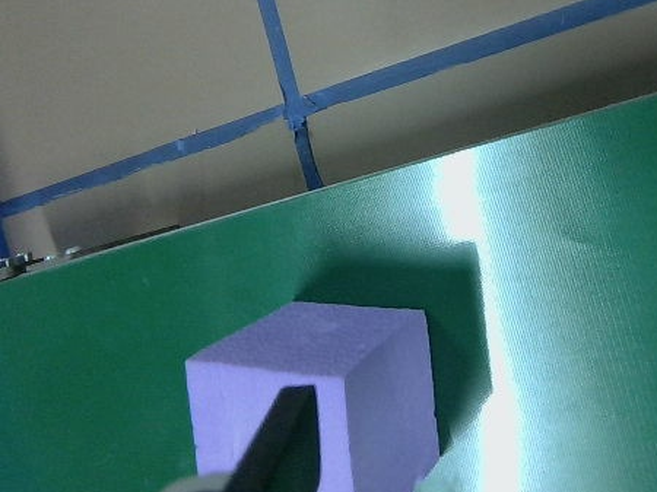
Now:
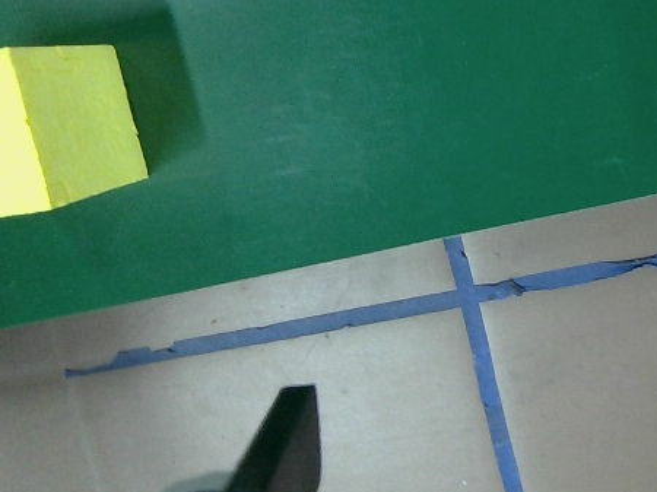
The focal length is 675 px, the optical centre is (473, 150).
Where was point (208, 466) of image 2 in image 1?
out of view
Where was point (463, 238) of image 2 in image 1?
out of view
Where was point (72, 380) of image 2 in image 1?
out of view
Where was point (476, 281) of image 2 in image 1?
out of view
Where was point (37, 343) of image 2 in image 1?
out of view
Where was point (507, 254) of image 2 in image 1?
out of view
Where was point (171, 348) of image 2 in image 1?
out of view
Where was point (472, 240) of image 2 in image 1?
out of view
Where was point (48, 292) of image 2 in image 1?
out of view
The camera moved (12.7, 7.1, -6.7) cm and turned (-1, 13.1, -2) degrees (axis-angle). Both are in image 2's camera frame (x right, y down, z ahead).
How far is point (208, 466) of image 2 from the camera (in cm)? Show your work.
Match in image 1: out of view, so can't triangulate
Estimated depth ≈ 39.9 cm
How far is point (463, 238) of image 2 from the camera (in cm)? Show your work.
Match in image 1: out of view, so can't triangulate
Estimated depth ≈ 36.0 cm
